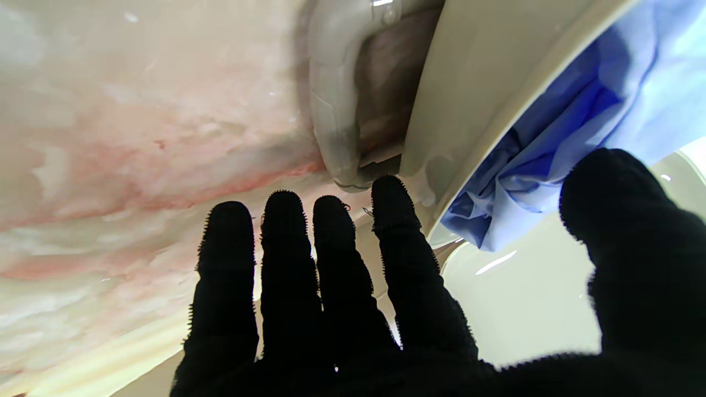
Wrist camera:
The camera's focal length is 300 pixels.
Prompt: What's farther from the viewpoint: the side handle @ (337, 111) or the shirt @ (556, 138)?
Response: the side handle

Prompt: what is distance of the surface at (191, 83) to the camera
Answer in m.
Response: 0.105 m

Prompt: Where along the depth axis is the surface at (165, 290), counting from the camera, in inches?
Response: 9.0 in

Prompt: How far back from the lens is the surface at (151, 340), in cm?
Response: 27.1 cm

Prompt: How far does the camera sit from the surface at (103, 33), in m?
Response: 0.081 m

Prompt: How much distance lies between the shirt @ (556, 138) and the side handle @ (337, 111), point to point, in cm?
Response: 8.7 cm

